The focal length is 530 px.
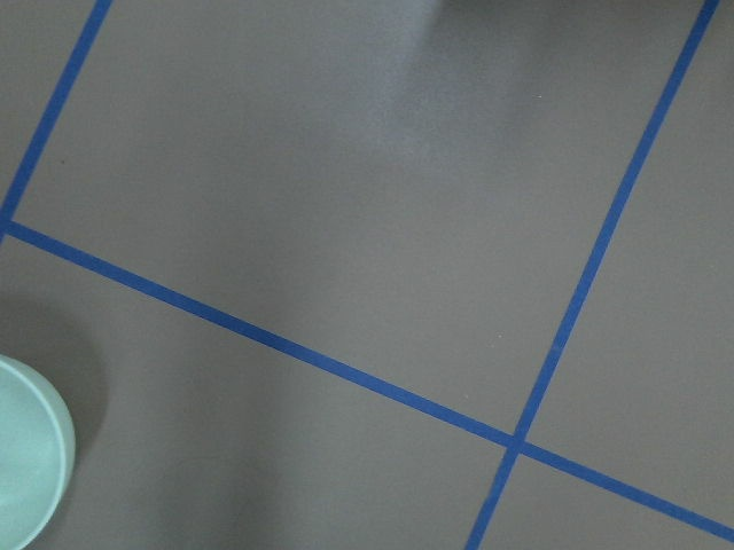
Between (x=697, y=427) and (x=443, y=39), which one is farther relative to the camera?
(x=697, y=427)

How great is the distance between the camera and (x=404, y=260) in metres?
0.388

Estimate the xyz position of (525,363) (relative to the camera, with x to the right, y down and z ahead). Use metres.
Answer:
(0.119, 0.068, 0.397)

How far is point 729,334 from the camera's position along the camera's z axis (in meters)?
0.410

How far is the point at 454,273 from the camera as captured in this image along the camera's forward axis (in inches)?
15.40

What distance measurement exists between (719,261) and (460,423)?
0.236 meters

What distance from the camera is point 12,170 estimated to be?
0.363 meters

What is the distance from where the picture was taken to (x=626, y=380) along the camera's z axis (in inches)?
15.91

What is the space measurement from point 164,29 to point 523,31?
10.15 inches

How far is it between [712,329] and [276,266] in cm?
33.7

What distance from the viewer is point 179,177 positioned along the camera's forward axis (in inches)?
14.69

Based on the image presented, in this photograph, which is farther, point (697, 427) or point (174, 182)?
point (697, 427)

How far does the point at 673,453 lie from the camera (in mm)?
409

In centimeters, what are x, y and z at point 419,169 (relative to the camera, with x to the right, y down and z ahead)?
(3.8, -7.6, 38.7)

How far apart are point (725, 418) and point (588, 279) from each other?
158 millimetres

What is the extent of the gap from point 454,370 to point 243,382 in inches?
6.08

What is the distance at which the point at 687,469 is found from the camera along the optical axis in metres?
0.410

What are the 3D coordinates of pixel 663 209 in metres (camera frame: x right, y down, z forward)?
(0.226, -0.049, 0.402)

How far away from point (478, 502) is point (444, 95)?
304 mm

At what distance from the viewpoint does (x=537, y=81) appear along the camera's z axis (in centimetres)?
39.2

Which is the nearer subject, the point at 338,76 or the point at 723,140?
the point at 338,76
